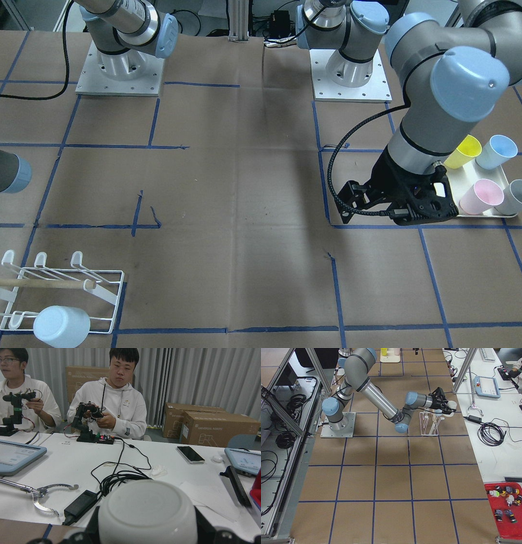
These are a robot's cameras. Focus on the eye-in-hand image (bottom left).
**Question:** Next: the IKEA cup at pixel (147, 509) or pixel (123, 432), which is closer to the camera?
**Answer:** IKEA cup at pixel (147, 509)

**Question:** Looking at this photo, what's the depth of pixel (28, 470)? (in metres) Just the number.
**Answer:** 0.751

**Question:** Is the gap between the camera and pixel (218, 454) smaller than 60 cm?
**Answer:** No

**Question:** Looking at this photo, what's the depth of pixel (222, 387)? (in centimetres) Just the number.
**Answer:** 308.5

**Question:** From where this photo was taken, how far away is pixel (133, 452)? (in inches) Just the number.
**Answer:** 37.3

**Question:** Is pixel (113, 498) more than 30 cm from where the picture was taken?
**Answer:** No

